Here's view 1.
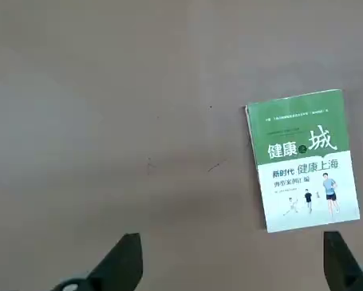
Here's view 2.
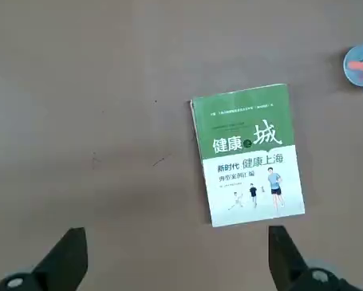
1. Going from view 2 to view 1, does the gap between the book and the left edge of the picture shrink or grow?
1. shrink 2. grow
2. grow
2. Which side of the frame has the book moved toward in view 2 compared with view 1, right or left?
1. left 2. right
1. left
